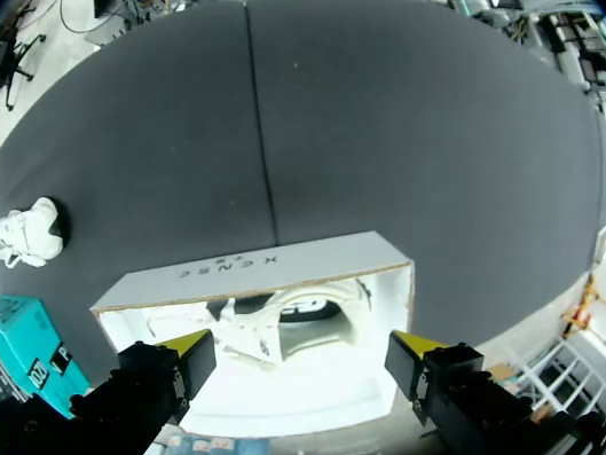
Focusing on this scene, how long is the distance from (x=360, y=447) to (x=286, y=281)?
2.933 metres

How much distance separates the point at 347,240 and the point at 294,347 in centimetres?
14.1

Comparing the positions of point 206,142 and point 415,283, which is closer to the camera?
point 206,142

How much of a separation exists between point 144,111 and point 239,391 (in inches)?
19.01

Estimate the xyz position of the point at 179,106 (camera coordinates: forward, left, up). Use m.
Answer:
(0.247, 0.153, 0.154)

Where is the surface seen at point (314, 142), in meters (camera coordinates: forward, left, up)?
(0.275, -0.013, 0.101)

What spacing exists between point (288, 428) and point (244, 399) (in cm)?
11.0

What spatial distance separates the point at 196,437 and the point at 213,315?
2516mm

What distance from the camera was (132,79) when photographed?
0.225 metres

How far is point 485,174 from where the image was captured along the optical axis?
302 mm

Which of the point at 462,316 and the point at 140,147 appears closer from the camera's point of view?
the point at 140,147

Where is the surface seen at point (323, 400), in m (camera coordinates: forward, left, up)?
(0.353, -0.037, -0.309)

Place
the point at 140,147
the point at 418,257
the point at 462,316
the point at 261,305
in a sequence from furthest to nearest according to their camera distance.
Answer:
the point at 462,316 > the point at 418,257 > the point at 140,147 > the point at 261,305

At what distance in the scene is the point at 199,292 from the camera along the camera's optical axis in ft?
0.717

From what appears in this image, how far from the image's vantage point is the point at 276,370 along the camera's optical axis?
23.7cm

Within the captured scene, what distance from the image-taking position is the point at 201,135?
26.0 cm

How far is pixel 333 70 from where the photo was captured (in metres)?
0.252

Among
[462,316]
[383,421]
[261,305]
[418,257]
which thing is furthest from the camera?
[383,421]

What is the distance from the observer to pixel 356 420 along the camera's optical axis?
298mm

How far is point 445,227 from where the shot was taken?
31.7 cm

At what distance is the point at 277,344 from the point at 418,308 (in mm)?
259

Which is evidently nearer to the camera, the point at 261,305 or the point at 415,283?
the point at 261,305

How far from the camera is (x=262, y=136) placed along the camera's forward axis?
268mm
